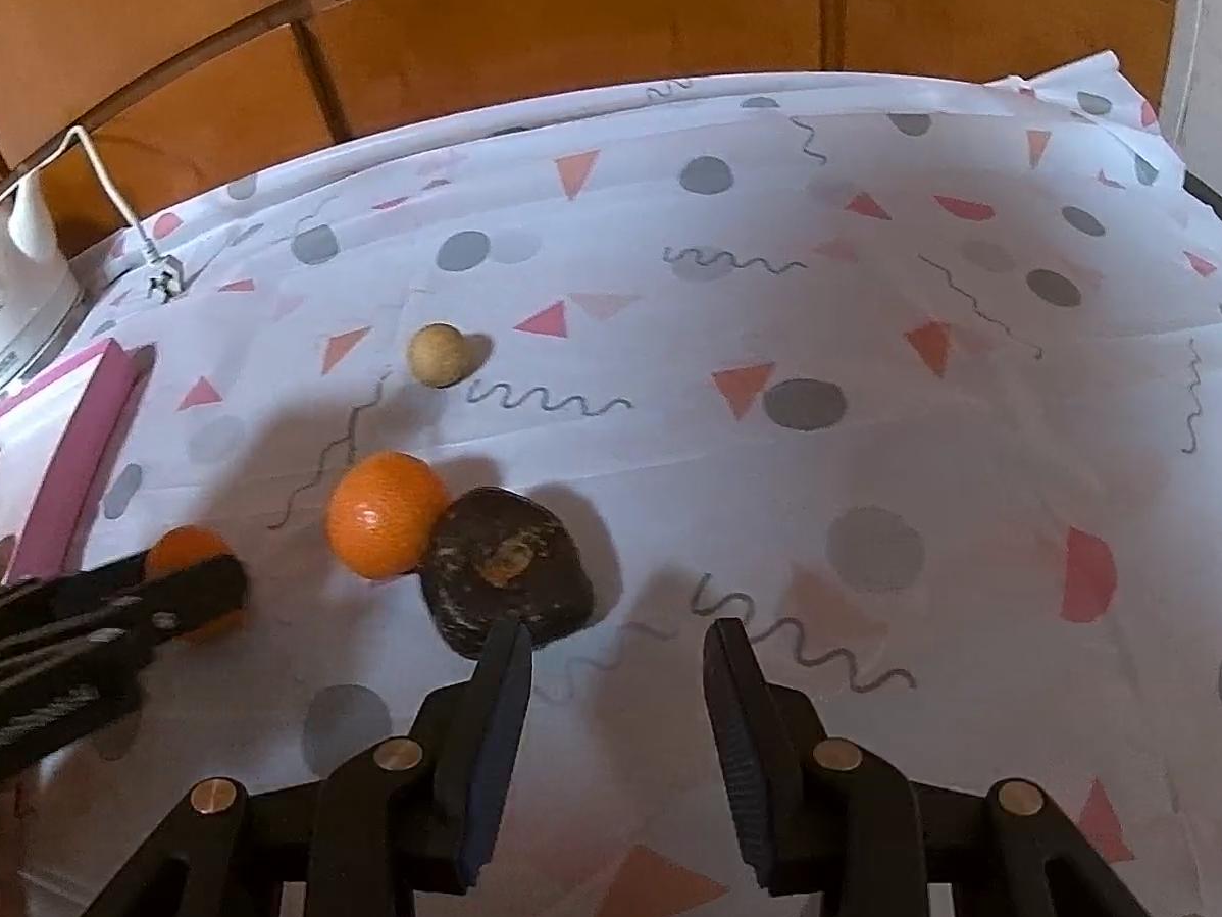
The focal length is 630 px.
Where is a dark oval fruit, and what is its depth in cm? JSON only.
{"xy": [502, 558], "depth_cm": 16.8}
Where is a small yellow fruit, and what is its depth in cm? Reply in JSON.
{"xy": [439, 356], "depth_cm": 24.4}
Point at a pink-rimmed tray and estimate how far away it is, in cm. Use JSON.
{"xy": [77, 411], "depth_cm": 24.0}
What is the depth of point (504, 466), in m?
0.222
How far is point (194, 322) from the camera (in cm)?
31.2
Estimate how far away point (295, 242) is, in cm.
33.1
